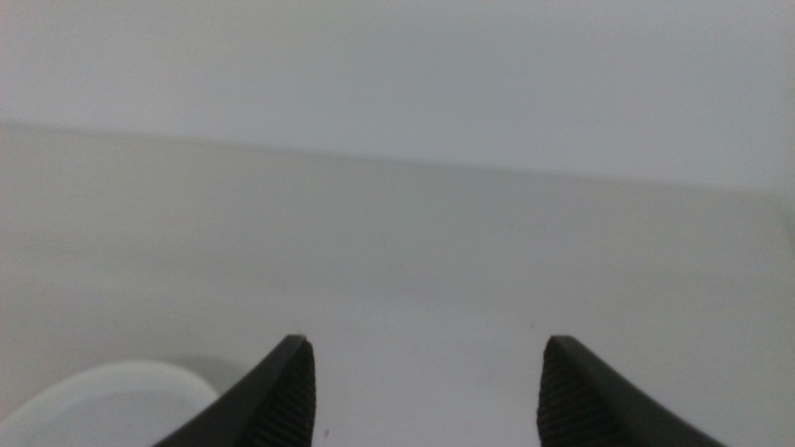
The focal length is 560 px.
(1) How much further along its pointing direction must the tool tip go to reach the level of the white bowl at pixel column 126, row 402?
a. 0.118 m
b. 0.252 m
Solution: b
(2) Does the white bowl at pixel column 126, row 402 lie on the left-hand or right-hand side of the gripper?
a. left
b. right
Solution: a
